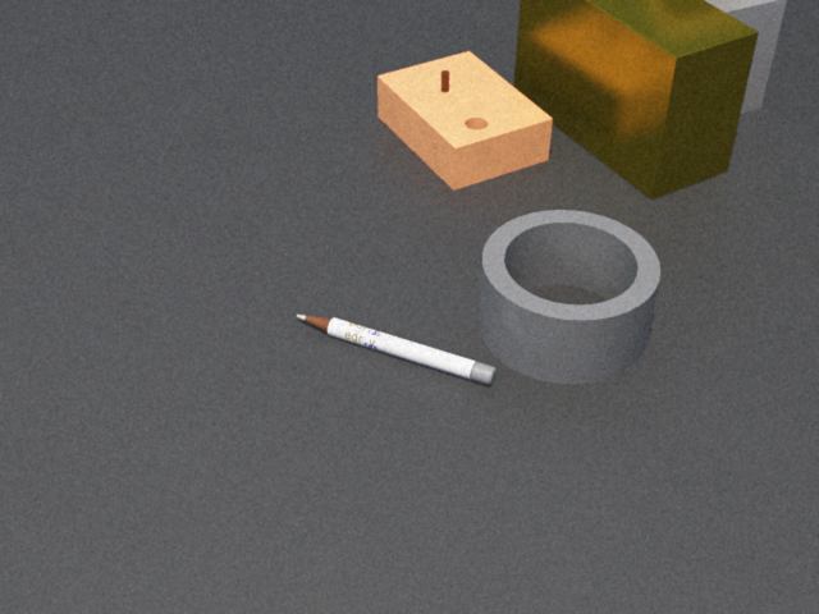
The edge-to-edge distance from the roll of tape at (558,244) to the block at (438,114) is 102 mm.
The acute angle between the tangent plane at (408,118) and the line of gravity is 0 deg.
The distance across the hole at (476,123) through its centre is 16 mm.
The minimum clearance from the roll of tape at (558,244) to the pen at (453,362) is 12 mm.
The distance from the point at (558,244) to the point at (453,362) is 107 mm.
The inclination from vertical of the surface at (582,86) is 0 deg.
